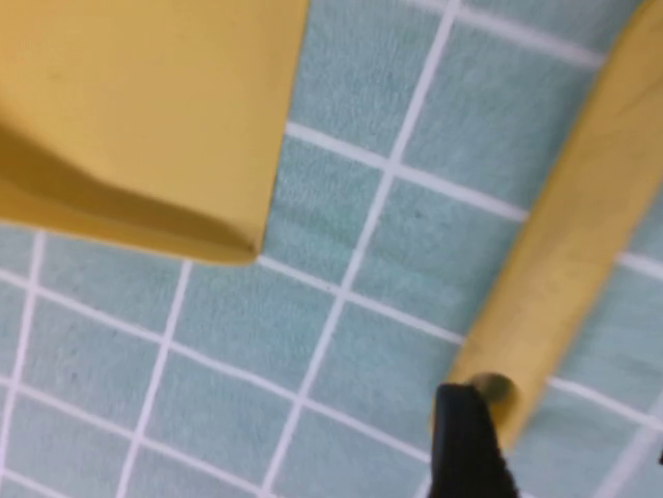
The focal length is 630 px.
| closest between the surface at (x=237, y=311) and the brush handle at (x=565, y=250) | the brush handle at (x=565, y=250) |
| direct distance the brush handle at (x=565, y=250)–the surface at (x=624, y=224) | 1.4 cm |
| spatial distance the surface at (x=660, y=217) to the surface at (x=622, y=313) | 2.8 cm |
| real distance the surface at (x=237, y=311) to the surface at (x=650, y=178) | 11.9 cm |
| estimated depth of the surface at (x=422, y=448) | 19.9 cm |
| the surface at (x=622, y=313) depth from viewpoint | 17.3 cm |
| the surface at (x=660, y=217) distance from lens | 16.3 cm |
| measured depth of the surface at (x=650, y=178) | 14.2 cm |
